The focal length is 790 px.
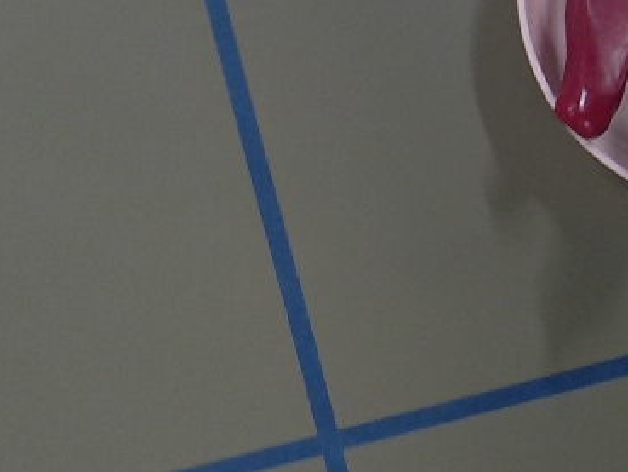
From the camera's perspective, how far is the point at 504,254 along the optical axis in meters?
0.391

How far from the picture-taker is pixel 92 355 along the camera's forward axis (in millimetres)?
392

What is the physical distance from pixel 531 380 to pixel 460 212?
91 millimetres

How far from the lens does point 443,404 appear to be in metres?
0.387

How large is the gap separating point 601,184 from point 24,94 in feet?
0.954

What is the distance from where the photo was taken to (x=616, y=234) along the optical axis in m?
0.390

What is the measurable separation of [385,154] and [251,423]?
0.489 ft

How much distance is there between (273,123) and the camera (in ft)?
1.304

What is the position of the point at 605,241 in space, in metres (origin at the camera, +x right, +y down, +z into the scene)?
(0.146, 0.002, 0.390)

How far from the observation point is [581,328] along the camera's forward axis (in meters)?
0.387

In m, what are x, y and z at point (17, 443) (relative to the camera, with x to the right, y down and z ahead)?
(-0.144, 0.101, 0.390)

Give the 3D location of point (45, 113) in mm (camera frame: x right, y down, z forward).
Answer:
(-132, -60, 400)

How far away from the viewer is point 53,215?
0.397 metres

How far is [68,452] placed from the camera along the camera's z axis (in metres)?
0.389

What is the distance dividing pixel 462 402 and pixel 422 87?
6.24 inches

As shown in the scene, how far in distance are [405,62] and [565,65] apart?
0.078 m

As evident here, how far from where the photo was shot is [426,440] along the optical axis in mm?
386

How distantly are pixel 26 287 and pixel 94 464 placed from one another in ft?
0.304
